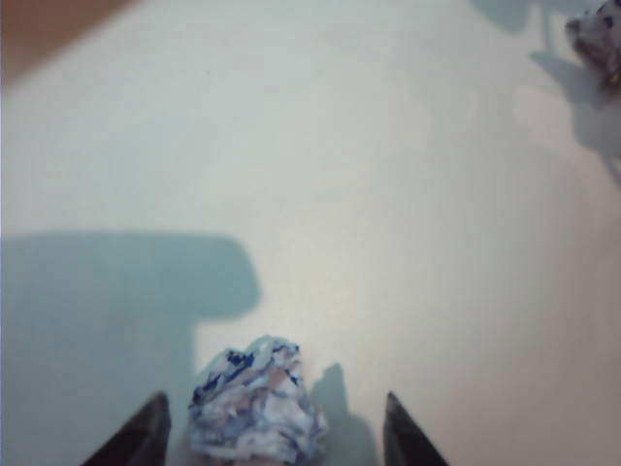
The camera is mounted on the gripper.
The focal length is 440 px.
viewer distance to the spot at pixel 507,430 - 15 centimetres
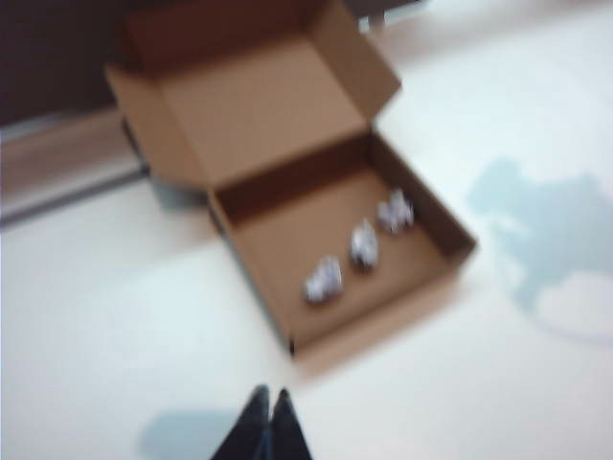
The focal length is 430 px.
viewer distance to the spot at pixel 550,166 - 55 centimetres
